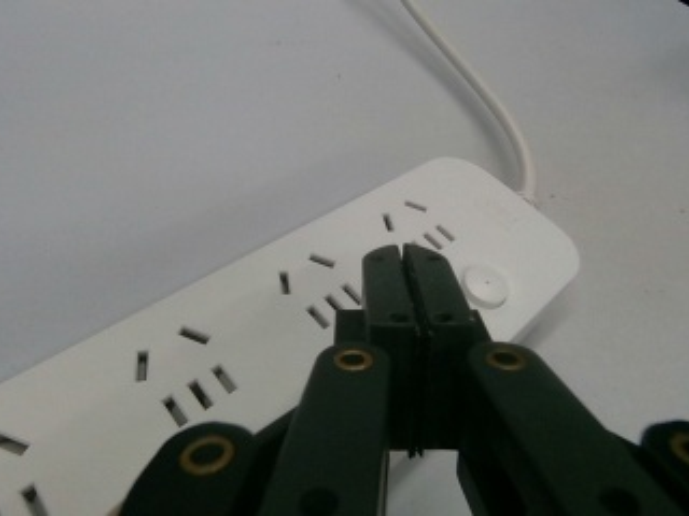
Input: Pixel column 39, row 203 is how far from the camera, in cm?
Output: approx. 17.3 cm
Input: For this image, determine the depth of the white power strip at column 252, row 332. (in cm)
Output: approx. 12.1 cm
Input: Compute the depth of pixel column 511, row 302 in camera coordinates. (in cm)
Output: approx. 14.1 cm
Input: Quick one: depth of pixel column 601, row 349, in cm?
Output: approx. 17.3 cm
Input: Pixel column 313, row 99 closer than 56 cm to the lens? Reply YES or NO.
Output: YES
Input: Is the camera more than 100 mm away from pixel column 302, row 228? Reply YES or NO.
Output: YES
